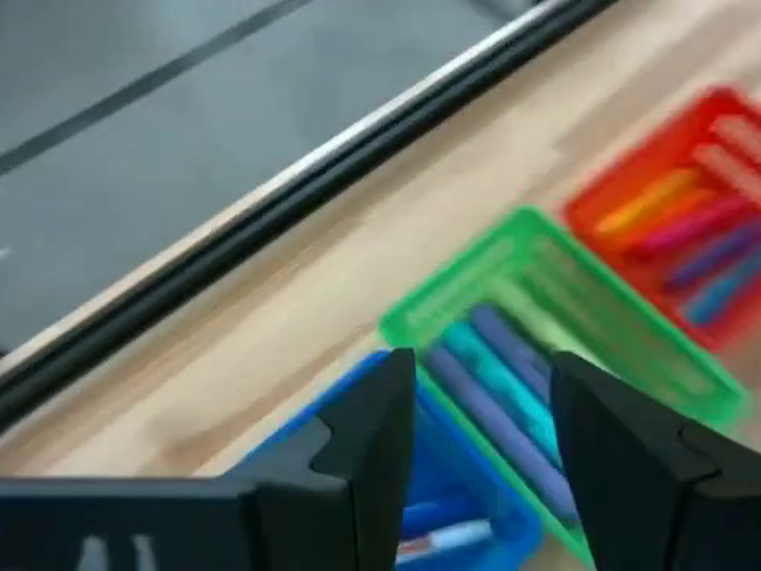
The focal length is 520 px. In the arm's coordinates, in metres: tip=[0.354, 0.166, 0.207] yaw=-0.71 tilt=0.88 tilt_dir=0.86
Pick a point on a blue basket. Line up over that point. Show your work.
Blue basket: at (438, 472)
Spot straight below the gripper: (463, 506)
Offset right in the image ≈ -0.014 m
Offset up in the image ≈ 0.017 m
Image right, in the arm's axes = (cos(yaw), sin(yaw)) = (cos(-0.71), sin(-0.71)) = (0.758, -0.652)
Image up, in the arm's axes = (-sin(yaw), cos(yaw)) = (0.652, 0.758)
Move = offset right × image right + offset up × image up = -0.014 × (0.758, -0.652) + 0.017 × (0.652, 0.758) = (0.000, 0.022) m
Goal = tip + move = (0.354, 0.166) + (0.000, 0.022) = (0.354, 0.188) m
Length of the move = √(0.000² + 0.022²) = 0.022 m
Already lined up (within 0.02 m)? 0.022 ≥ 0.02, so no
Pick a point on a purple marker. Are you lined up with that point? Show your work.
Purple marker: at (485, 411)
Spot straight below the gripper: (463, 506)
Offset right in the image ≈ 0.011 m
Offset up in the image ≈ 0.047 m
Image right, in the arm's axes = (cos(yaw), sin(yaw)) = (cos(-0.71), sin(-0.71)) = (0.758, -0.652)
Image up, in the arm's axes = (-sin(yaw), cos(yaw)) = (0.652, 0.758)
Move = offset right × image right + offset up × image up = 0.011 × (0.758, -0.652) + 0.047 × (0.652, 0.758) = (0.039, 0.028) m
Goal = tip + move = (0.354, 0.166) + (0.039, 0.028) = (0.393, 0.194) m
Length of the move = √(0.039² + 0.028²) = 0.048 m
Lined up (within 0.02 m)? 0.048 ≥ 0.02, so no
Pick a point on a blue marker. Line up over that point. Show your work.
Blue marker: at (709, 301)
Spot straight below the gripper: (463, 506)
Offset right in the image ≈ 0.153 m
Offset up in the image ≈ 0.117 m
Image right, in the arm's axes = (cos(yaw), sin(yaw)) = (cos(-0.71), sin(-0.71)) = (0.758, -0.652)
Image up, in the arm's axes = (-sin(yaw), cos(yaw)) = (0.652, 0.758)
Move = offset right × image right + offset up × image up = 0.153 × (0.758, -0.652) + 0.117 × (0.652, 0.758) = (0.192, -0.011) m
Goal = tip + move = (0.354, 0.166) + (0.192, -0.011) = (0.546, 0.155) m
Length of the move = √(0.192² + (-0.011)²) = 0.192 m
Already lined up (within 0.02 m)? 0.192 ≥ 0.02, so no
